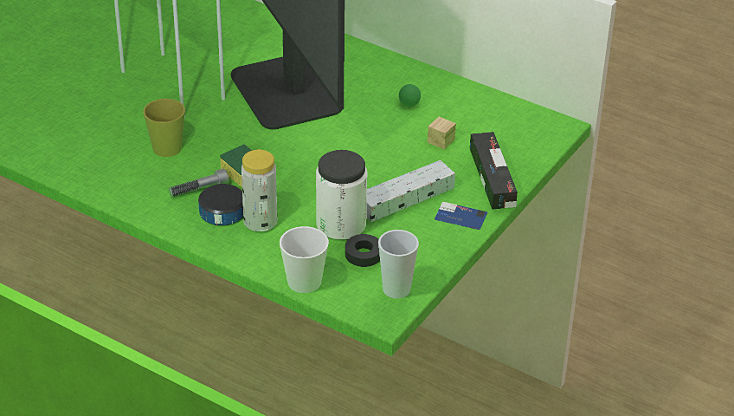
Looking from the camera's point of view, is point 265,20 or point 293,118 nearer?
point 293,118

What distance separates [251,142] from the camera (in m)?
3.000

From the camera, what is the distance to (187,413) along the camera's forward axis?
238.2 cm

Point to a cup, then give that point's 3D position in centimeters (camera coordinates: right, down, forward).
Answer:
[304,257], at (-10.4, 8.3, 260.8)

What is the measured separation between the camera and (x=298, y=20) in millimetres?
2928

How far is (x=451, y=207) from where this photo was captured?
2857mm

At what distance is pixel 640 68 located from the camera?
451.9 centimetres

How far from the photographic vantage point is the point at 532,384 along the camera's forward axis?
3534mm

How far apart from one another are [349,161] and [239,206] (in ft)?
0.734

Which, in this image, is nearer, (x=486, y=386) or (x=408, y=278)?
(x=408, y=278)

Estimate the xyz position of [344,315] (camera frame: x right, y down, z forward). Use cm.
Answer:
(-3.9, 18.1, 263.2)

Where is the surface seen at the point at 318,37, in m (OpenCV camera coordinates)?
(-0.087, -0.308, 2.840)

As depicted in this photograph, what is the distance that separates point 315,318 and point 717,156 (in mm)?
1882

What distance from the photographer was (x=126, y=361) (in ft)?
7.865

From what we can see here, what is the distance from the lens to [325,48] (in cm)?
282.2

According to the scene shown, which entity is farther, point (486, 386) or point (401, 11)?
point (486, 386)

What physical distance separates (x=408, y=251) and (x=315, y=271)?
162mm

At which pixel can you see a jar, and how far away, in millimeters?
[259,191], 2729 millimeters

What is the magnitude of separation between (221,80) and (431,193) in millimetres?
506
